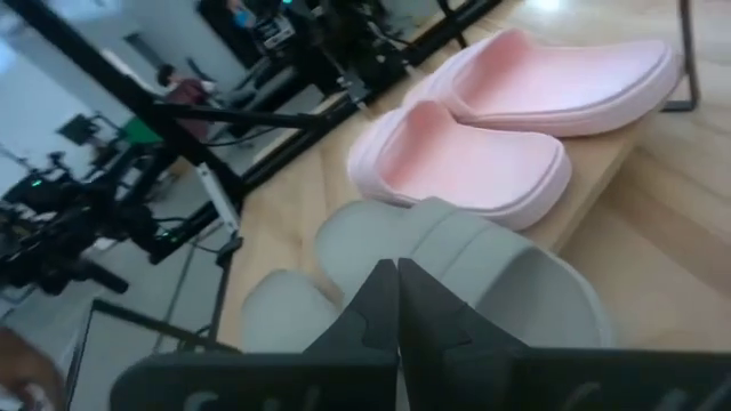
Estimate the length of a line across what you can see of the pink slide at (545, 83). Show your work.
Actual span ≈ 19.3 cm
Edge pixels: (432, 74), (668, 93)
Span in pixels = √((668 − 432)² + (93 − 74)²) = 237 px
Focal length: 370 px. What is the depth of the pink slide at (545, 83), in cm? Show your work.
Distance from the camera = focal length × actual span / span in pixels = 370 × 19.3 / 237 = 30.1 cm
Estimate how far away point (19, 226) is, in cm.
66.6
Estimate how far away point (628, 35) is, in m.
0.392
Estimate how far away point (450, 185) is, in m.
0.291
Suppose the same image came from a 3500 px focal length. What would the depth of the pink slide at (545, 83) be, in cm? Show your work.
Distance from the camera = focal length × actual span / span in pixels = 3500 × 19.3 / 237 = 285.0 cm
